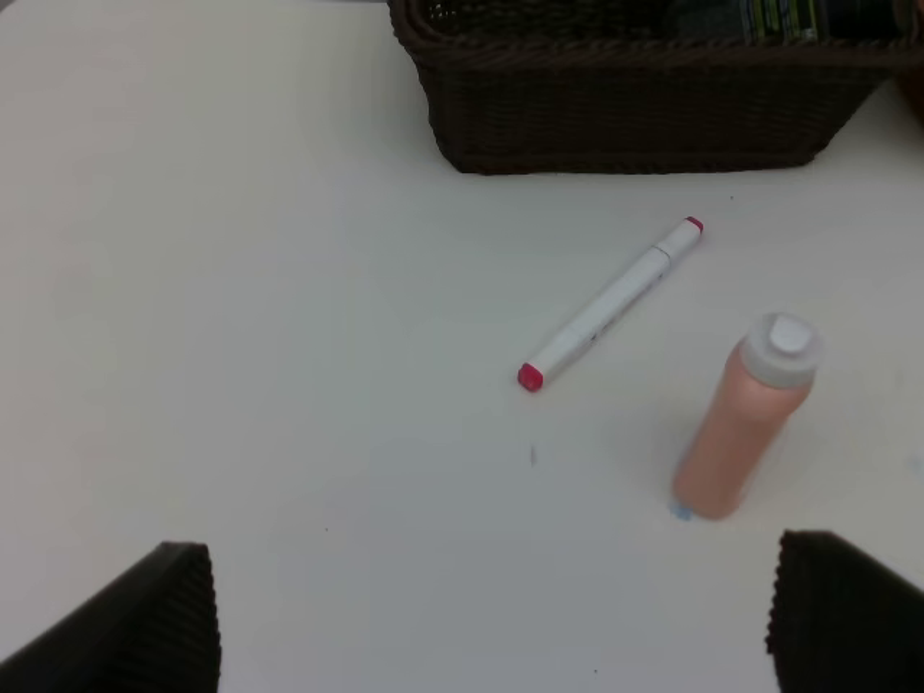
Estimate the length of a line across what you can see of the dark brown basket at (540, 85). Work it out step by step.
Real size ≈ 25.0 cm
Edge pixels: (423, 87), (874, 87)
Apparent size = 874 - 423 = 451 px
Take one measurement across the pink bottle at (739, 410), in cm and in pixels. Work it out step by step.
Real size ≈ 2.8 cm
Edge pixels: (715, 395), (776, 433)
Apparent size = √((776 - 715)² + (433 - 395)²) = 72 px
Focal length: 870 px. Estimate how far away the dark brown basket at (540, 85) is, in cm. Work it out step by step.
Depth = focal length · real size / apparent size = 870 · 25.0 / 451 = 48.2 cm
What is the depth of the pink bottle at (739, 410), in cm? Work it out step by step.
Depth = focal length · real size / apparent size = 870 · 2.8 / 72 = 33.8 cm
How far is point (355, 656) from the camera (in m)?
0.377
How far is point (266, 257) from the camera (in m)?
0.508
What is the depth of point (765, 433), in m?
0.363
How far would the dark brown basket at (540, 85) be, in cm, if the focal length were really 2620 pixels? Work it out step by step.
Depth = focal length · real size / apparent size = 2620 · 25.0 / 451 = 145.2 cm
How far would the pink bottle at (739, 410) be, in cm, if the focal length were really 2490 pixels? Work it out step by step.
Depth = focal length · real size / apparent size = 2490 · 2.8 / 72 = 96.8 cm
